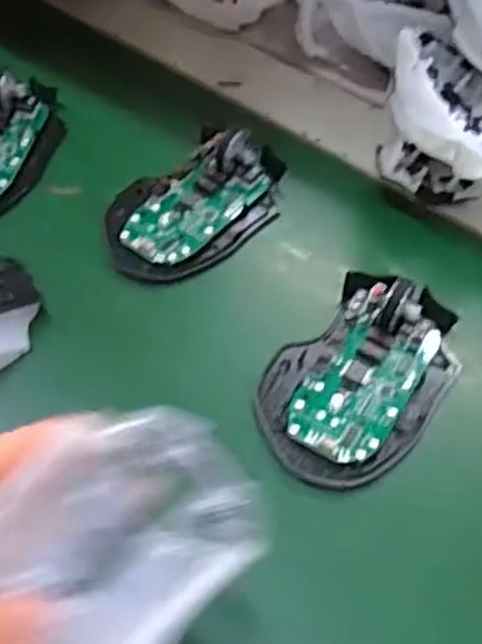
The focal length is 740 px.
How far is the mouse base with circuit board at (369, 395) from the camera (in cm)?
33.9
